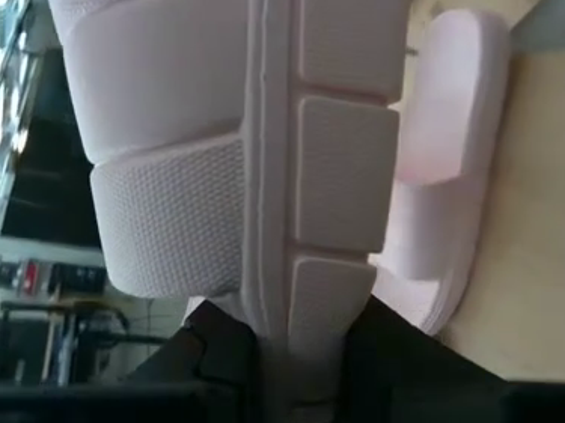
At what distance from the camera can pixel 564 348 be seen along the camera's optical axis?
0.307 metres

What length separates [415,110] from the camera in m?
0.410

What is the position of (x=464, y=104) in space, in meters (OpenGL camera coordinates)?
(0.129, 0.077, -0.359)

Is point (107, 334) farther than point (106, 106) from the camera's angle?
Yes

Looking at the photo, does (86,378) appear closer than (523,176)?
No

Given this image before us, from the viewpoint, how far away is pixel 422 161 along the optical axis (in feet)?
1.285

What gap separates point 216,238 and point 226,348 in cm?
1.8

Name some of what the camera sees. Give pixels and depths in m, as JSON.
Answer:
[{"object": "sole", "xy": [268, 339], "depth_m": 0.079}]

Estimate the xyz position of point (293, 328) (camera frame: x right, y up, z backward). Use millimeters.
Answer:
(1, -19, -79)

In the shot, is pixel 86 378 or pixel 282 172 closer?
pixel 282 172

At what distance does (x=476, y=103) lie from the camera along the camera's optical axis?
353mm

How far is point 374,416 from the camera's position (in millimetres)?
67

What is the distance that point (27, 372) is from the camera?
2.622 metres

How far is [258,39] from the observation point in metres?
0.071

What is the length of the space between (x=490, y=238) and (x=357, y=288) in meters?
0.316

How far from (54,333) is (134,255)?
3.086 meters

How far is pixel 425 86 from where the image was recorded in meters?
0.401
